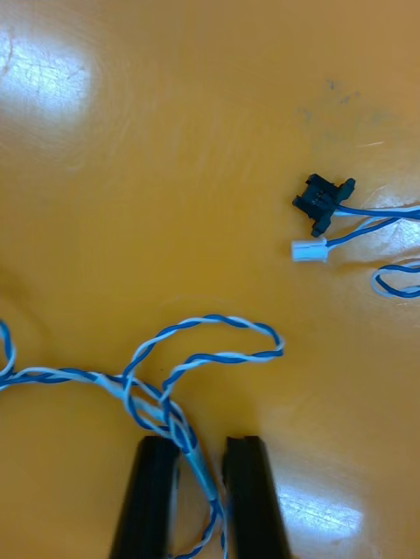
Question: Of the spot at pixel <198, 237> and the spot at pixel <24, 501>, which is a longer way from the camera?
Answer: It's the spot at pixel <24, 501>.

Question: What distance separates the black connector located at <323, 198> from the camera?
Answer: Looks like 8.4 cm.

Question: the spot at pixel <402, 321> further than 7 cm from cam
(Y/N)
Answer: Y

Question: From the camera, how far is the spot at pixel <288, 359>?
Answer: I'd say 9.7 cm.

